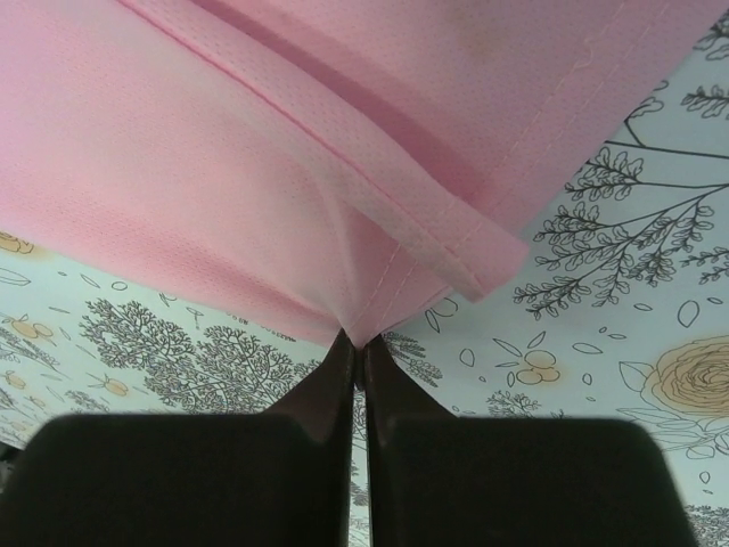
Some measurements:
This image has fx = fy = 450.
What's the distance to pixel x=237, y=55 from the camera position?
90 mm
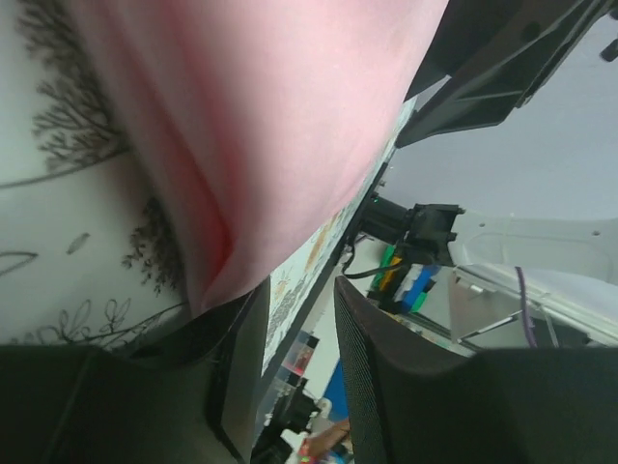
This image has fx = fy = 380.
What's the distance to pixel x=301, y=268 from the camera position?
281 mm
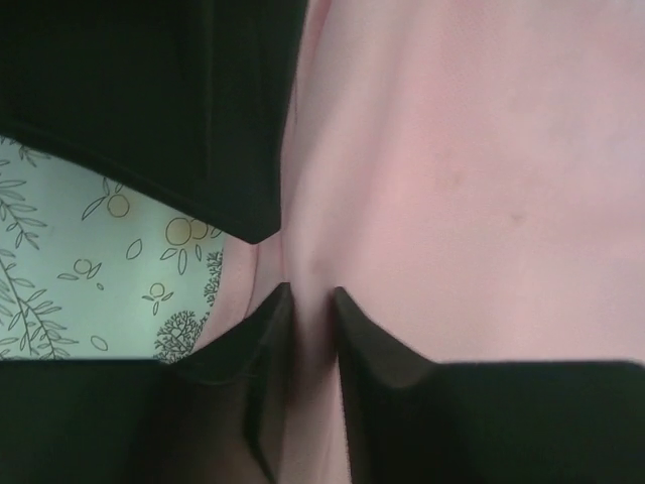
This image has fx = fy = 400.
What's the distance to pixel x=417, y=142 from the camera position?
151 mm
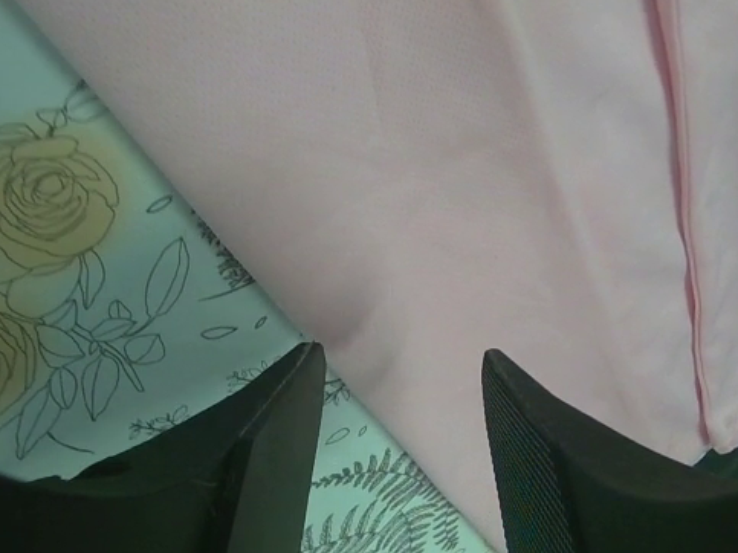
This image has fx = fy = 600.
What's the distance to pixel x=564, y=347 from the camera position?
236 mm
